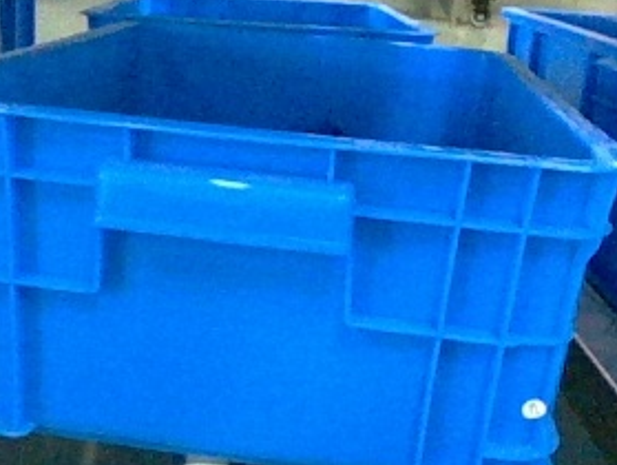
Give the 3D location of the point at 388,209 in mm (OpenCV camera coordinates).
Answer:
(31, -9, 360)

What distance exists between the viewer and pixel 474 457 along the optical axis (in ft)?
1.288

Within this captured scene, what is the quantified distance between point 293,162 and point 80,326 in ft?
0.411

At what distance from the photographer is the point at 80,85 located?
24.84 inches

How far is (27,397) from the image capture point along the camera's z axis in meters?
0.412

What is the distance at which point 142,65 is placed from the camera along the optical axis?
772 millimetres

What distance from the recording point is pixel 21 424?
1.341ft

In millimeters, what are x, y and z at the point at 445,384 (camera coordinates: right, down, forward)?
(59, 66, 387)

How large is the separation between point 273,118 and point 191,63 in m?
0.085

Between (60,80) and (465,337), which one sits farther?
(60,80)

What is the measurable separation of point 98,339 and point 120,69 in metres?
0.382

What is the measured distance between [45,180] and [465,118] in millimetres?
462

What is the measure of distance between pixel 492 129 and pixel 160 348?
14.52 inches

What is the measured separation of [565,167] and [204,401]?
0.186 meters

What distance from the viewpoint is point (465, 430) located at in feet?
1.292

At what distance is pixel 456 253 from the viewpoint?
1.200 ft

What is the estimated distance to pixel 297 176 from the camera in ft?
1.178

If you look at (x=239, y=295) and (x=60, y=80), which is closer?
(x=239, y=295)

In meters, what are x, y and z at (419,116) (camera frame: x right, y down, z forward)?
(0.092, -0.097, 0.769)

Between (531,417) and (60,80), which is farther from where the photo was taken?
(60,80)

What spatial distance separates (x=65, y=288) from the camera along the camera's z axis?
0.383m
